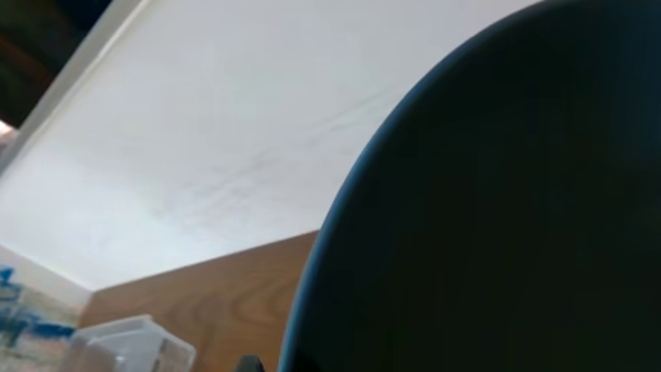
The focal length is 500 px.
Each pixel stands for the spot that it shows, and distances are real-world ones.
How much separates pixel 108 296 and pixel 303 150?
33.13 inches

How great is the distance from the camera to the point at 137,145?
633 mm

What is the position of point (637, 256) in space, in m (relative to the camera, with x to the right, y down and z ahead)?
(0.084, 0.020, 0.145)

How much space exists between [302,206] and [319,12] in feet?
0.995

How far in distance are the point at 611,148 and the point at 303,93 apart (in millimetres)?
371

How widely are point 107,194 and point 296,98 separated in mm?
439

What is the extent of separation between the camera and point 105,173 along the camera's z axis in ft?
2.338

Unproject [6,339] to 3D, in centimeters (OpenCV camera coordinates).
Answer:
(-78.0, 36.9, 109.4)

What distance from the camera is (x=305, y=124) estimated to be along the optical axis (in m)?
0.526

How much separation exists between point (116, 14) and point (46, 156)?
1.090 feet

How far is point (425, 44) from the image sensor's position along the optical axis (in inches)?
16.25

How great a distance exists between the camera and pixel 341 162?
22.20 inches

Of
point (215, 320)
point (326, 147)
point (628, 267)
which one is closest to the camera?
point (628, 267)

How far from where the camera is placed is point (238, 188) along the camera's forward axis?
0.660 m

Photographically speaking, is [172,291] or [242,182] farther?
[172,291]

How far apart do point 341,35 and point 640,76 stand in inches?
12.24

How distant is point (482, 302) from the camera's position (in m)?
0.126

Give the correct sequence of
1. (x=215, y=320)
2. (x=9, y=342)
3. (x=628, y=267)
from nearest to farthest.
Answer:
(x=628, y=267) < (x=215, y=320) < (x=9, y=342)

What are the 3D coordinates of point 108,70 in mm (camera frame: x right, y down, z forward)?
(-243, -126, 524)

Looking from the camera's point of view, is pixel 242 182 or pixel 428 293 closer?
pixel 428 293

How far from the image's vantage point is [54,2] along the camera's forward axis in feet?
4.599

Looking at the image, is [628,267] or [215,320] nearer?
[628,267]

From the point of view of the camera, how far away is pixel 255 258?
77.4 cm
